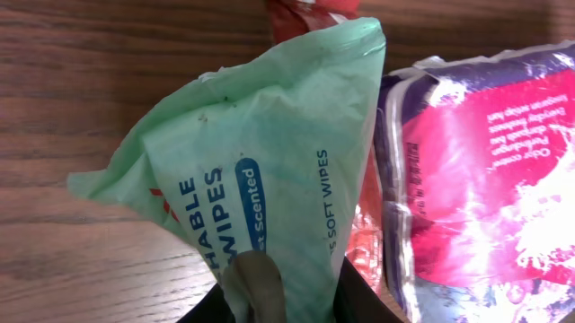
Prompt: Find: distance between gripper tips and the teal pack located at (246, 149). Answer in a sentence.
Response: Right now, the teal pack located at (246, 149) is 47 millimeters from the gripper tips.

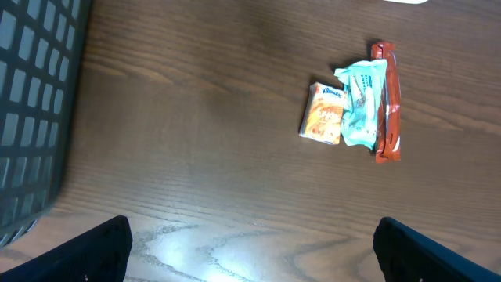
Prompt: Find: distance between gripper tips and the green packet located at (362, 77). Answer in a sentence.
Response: Right now, the green packet located at (362, 77) is 305 millimeters from the gripper tips.

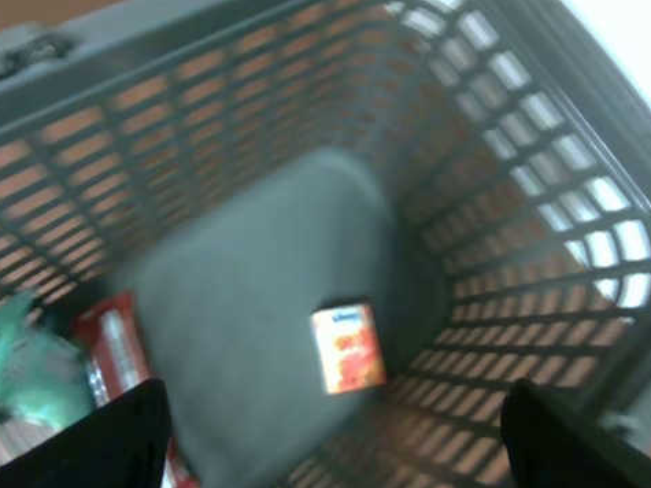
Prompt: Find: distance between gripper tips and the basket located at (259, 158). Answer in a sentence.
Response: Right now, the basket located at (259, 158) is 320 millimeters from the gripper tips.

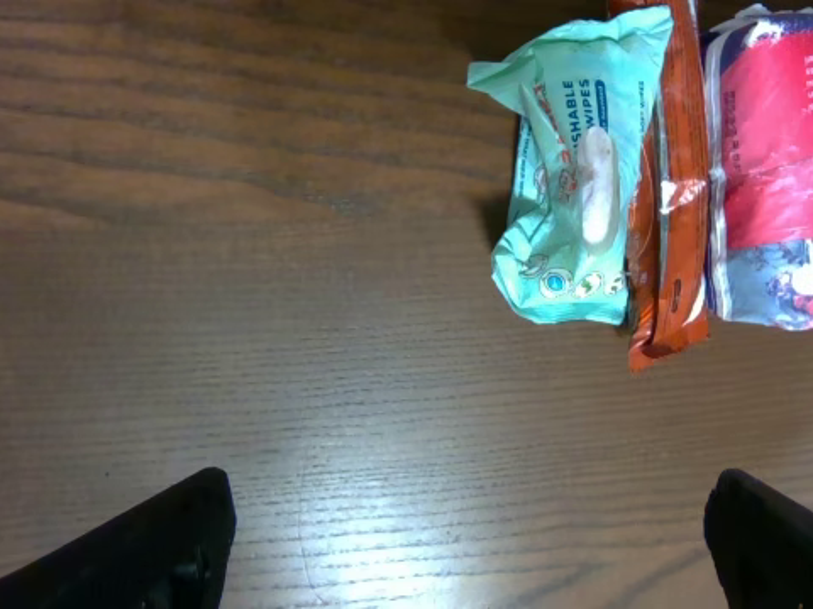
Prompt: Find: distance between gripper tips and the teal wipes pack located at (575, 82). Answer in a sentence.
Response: Right now, the teal wipes pack located at (575, 82) is 152 millimeters from the gripper tips.

